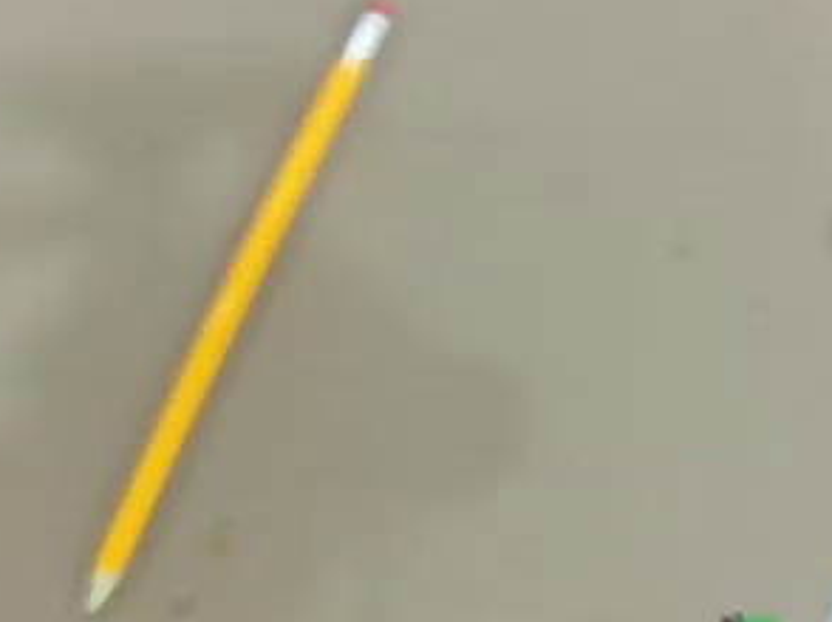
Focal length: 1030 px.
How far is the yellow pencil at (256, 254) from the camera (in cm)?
27.5
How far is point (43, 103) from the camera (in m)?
0.234
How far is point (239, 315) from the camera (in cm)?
26.2
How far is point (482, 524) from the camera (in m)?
0.300
